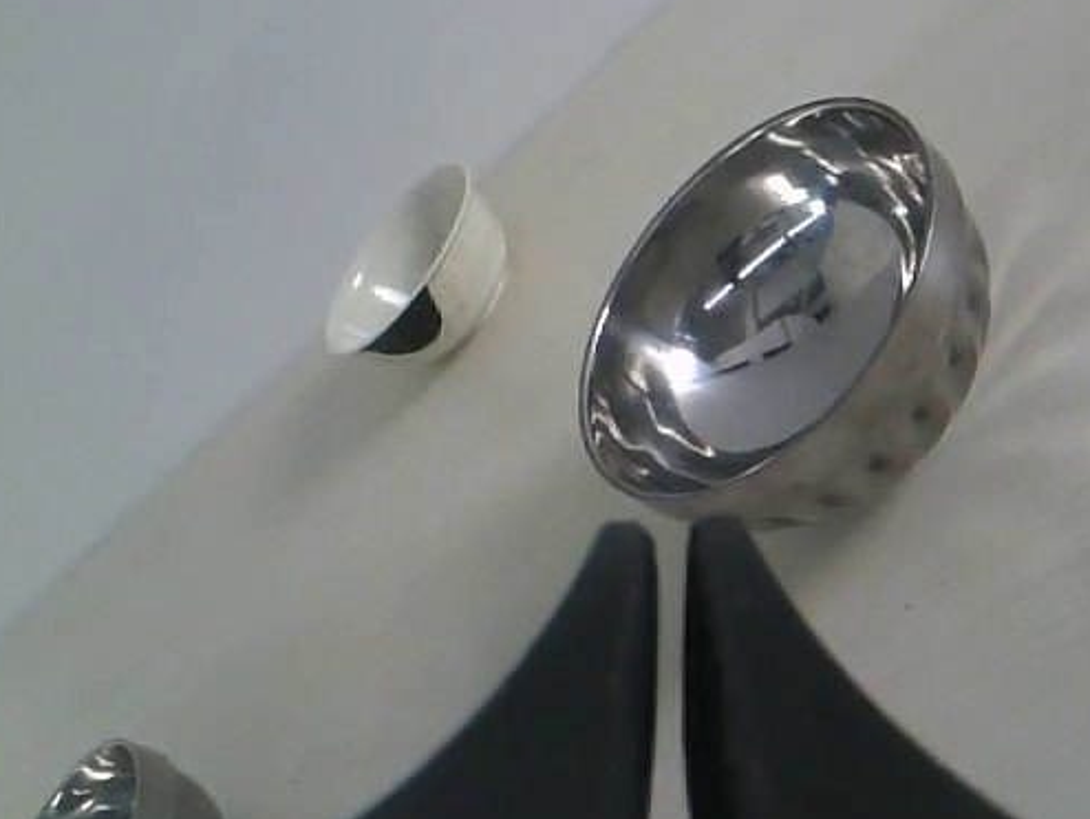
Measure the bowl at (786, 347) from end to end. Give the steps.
True size ≈ 12.6 cm
Edge pixels: (637, 495), (948, 168)
Size in pixels = sqrt((948 - 637)^2 + (495 - 168)^2) = 451 px
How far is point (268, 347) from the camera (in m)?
0.805
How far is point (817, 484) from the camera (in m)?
0.284
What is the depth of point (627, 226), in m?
0.544
